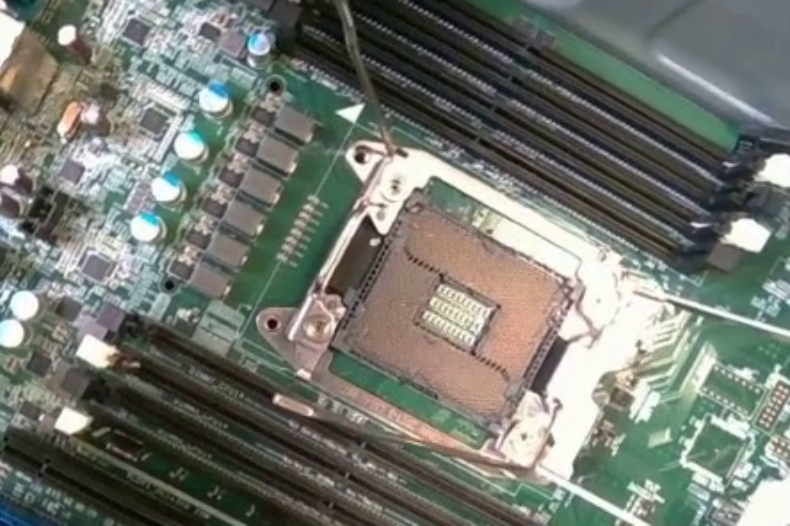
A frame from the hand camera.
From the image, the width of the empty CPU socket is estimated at 58 mm.
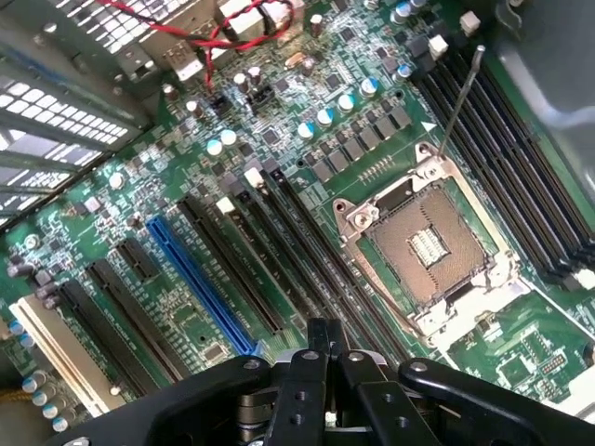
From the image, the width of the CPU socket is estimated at 78 mm.
